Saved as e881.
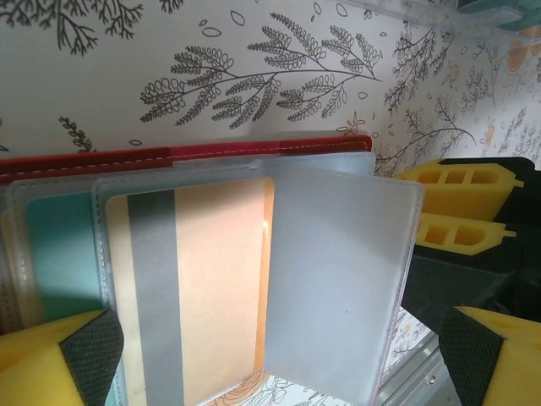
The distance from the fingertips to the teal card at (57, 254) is 6.1 centimeters.
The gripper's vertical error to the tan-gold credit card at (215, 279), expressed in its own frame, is 0.1 centimeters up.
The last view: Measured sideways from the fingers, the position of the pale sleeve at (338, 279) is 2.1 centimeters right.
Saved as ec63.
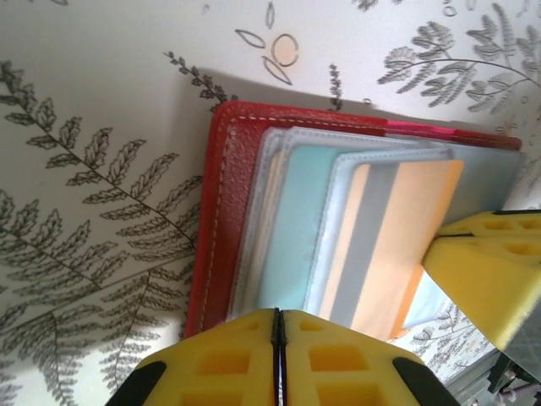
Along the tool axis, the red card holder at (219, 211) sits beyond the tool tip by 0.7 centimeters.
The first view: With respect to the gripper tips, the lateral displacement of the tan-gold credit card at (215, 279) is 2.1 centimeters left.
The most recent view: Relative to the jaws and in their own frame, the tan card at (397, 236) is 4.3 centimeters right, 0.9 centimeters up and 3.3 centimeters forward.
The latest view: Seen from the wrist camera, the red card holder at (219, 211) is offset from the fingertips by 1.6 centimeters left.
